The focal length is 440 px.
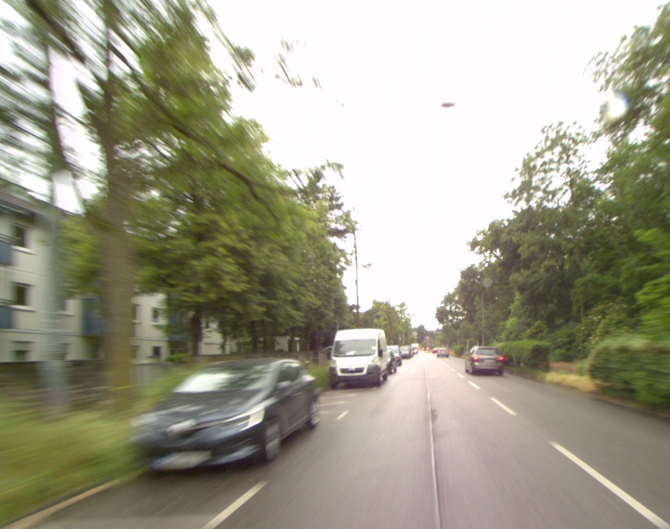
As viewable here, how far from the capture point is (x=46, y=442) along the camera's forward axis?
5825 mm

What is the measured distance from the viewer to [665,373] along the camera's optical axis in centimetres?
759

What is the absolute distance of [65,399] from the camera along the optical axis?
11057 millimetres

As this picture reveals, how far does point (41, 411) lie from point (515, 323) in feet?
165

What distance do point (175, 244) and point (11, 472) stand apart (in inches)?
436

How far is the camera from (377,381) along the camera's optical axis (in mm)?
16888

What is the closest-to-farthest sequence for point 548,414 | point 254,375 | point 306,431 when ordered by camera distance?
point 254,375
point 306,431
point 548,414

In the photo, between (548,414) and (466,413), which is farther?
(466,413)

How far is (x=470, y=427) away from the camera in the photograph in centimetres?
792

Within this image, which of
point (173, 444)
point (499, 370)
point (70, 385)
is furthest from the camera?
point (499, 370)

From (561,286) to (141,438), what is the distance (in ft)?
135

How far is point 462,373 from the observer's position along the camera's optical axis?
23244mm

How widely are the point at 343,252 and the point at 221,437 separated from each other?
39.6 meters

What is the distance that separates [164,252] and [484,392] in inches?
473

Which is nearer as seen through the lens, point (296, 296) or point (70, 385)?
point (70, 385)

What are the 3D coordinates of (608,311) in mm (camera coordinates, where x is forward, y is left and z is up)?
(23737, -16590, -2562)

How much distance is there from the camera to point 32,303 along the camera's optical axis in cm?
2460

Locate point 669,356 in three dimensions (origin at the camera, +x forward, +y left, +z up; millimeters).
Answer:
(7529, -6764, -1735)

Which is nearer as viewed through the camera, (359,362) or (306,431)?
(306,431)

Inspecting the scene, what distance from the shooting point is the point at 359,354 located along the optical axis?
58.4 feet

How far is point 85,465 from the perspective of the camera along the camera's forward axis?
5.61 m

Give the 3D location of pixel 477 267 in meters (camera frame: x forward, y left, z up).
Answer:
(73.34, -24.90, -0.19)

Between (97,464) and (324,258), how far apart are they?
30977mm
